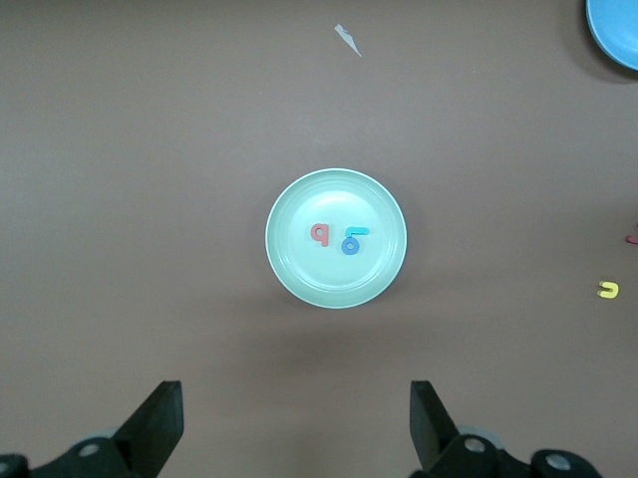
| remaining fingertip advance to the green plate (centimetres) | 39.8 |
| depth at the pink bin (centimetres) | Not in the image. |
